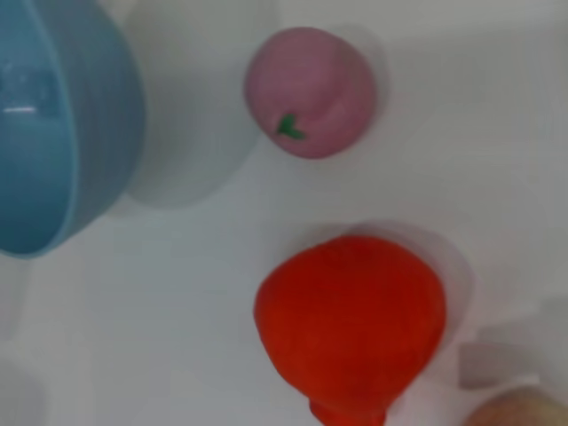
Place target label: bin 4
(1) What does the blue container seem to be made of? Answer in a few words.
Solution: Probably smooth plastic
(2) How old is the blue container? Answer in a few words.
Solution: Can't tell from the photo
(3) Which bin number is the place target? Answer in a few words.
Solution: Bin 4
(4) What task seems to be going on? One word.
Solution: Sorting
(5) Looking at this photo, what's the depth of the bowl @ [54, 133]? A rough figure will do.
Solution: Approx. 0.33 metres.
